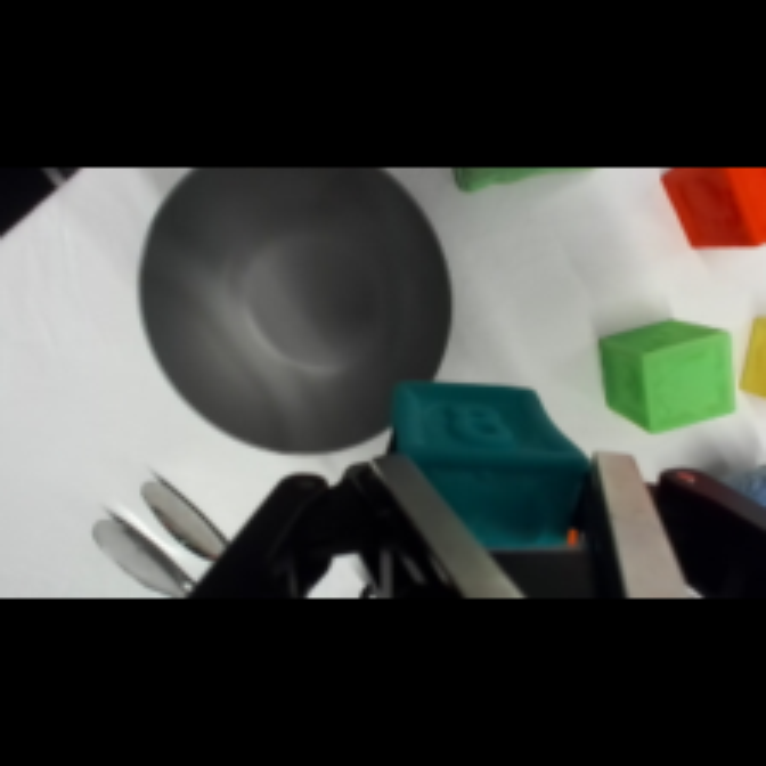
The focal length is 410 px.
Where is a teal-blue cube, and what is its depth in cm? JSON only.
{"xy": [497, 456], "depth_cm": 11.5}
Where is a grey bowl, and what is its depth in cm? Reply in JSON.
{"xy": [288, 306], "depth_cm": 29.0}
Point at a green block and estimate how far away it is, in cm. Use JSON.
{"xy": [665, 377], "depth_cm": 26.6}
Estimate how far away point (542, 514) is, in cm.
11.9
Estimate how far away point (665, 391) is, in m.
0.269
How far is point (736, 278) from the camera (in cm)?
29.8
